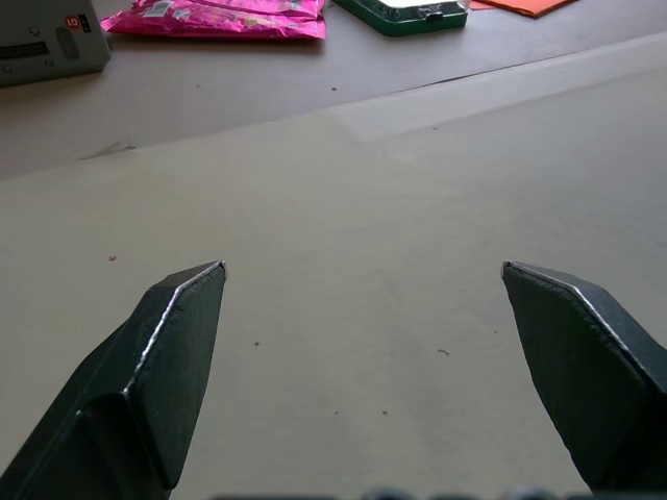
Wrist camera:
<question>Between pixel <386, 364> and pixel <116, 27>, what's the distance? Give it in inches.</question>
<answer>17.1 inches.</answer>
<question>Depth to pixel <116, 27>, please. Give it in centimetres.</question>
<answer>40.9 centimetres.</answer>
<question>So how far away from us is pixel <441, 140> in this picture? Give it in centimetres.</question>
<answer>29.5 centimetres.</answer>
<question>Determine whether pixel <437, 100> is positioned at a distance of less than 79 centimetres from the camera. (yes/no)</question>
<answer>Yes.</answer>
